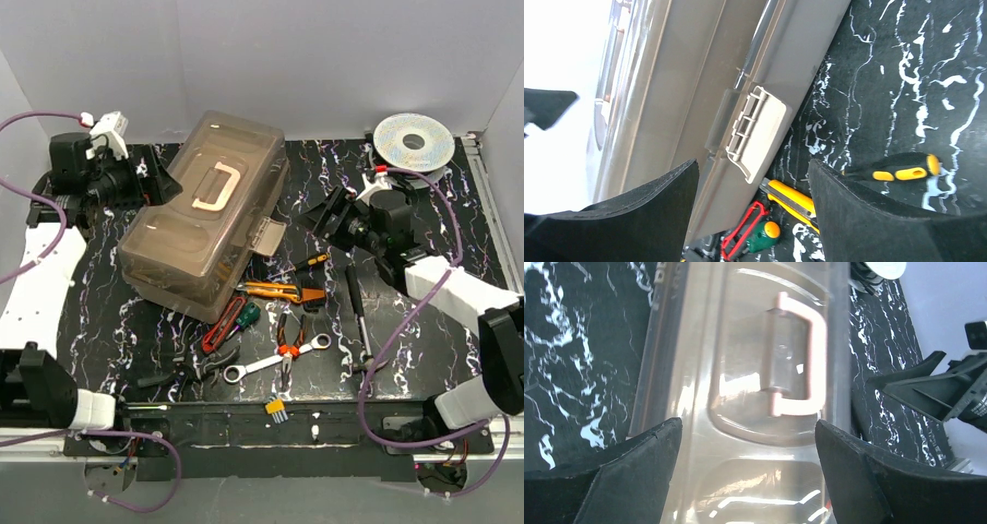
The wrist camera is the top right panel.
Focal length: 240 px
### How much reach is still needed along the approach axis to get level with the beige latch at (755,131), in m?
0.08 m forward.

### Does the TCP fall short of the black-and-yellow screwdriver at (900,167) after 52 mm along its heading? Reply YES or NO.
NO

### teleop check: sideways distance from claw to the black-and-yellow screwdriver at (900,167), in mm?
That's 128 mm right.

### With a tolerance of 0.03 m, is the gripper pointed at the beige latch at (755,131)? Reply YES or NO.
NO

